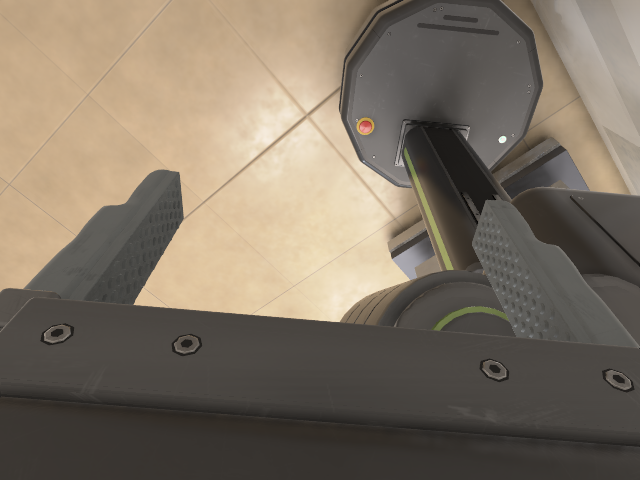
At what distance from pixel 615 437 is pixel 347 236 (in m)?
1.601

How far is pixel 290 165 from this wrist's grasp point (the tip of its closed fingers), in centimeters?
137.8

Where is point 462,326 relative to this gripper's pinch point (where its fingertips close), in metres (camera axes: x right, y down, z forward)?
(0.059, 0.050, 0.029)

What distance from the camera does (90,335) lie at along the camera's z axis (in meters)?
0.070

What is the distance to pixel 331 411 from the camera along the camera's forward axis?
2.46 inches

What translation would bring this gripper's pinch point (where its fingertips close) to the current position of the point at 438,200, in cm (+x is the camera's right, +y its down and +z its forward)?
(21.7, -6.2, 65.1)

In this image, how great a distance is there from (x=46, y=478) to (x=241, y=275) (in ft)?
5.755

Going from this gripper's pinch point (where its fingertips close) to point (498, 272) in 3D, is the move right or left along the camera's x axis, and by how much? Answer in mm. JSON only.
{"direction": "right", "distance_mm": 54}

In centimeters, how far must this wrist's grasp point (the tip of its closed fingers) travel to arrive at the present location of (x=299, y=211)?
145.3

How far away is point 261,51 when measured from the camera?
52.01 inches

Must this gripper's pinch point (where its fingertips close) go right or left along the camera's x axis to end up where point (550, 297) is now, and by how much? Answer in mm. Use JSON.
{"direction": "right", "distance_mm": 55}

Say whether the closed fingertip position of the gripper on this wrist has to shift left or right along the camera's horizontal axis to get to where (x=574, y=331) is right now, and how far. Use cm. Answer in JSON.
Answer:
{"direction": "right", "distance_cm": 5.5}

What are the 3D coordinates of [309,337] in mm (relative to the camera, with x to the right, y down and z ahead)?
(-2, 17, 74)

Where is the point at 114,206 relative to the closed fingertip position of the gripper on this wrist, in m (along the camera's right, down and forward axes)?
(-0.066, 0.002, -0.033)

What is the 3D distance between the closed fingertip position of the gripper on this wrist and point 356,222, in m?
1.472

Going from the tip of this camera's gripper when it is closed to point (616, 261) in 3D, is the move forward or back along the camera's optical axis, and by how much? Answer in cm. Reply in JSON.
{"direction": "forward", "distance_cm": 10.2}

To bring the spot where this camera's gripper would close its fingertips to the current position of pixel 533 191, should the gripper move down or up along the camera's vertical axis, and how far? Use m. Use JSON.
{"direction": "up", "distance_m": 0.028}

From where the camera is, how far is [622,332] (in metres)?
0.102

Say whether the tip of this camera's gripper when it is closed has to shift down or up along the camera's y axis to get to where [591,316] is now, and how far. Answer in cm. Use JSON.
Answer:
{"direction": "down", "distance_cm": 3.0}

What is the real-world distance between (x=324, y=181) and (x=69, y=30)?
0.906 meters
